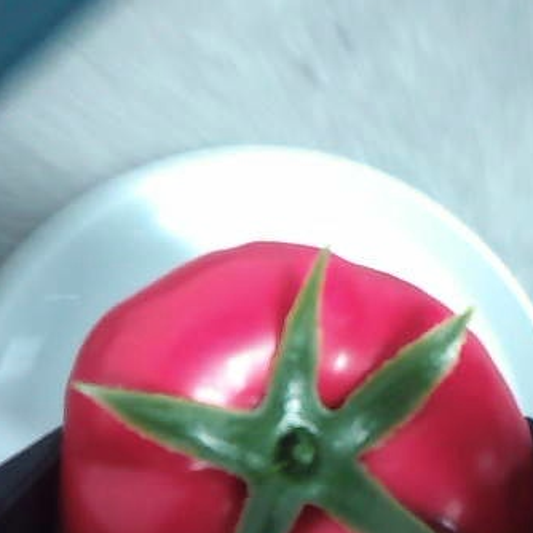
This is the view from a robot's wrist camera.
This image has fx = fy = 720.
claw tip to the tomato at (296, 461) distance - 2.3cm
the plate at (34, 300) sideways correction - 8.1cm left
